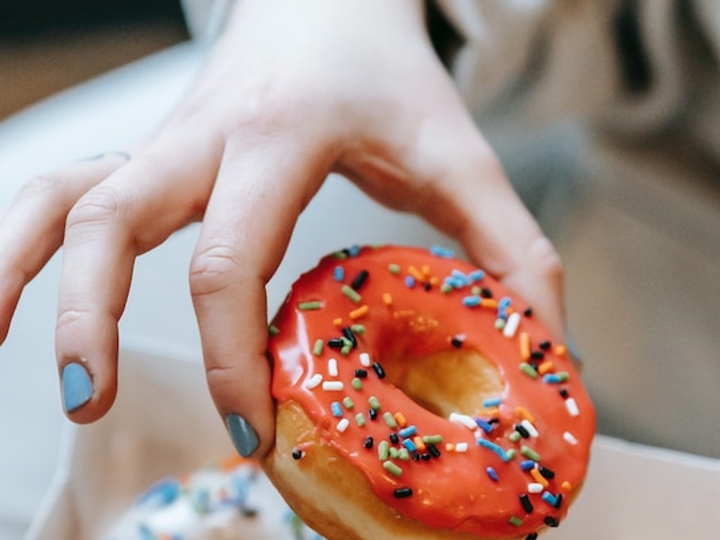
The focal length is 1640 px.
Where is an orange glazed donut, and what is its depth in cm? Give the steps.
Location: (423, 411)
Edges: (293, 286), (543, 528)
Size in the image = √((543 - 293)² + (528 - 286)²) = 348 px
Real size ≈ 8.3 cm
Distance from the camera = focal length · real size / size in the image = 1640 · 8.3 / 348 = 39.1 cm
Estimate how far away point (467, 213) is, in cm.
43.6
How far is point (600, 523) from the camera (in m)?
0.457
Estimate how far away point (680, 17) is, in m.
0.474
